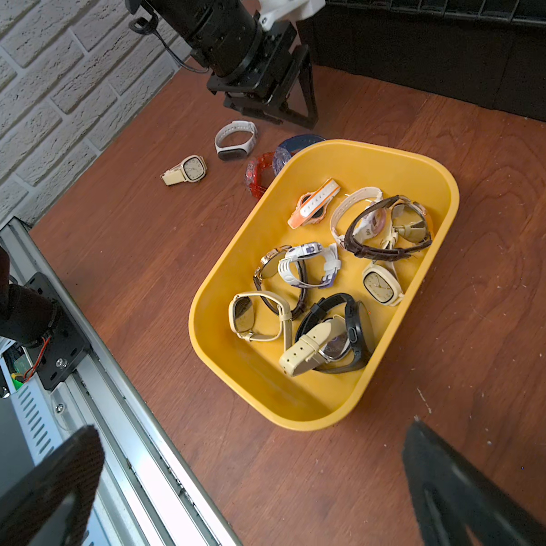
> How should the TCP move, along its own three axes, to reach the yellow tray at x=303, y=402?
right: 4.0 cm; down: 13.1 cm; forward: 13.1 cm
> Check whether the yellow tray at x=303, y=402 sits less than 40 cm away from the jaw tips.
yes
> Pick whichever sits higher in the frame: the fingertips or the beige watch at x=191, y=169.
the beige watch at x=191, y=169
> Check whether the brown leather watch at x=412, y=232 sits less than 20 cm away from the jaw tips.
no
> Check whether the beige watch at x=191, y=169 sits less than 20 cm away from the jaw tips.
no
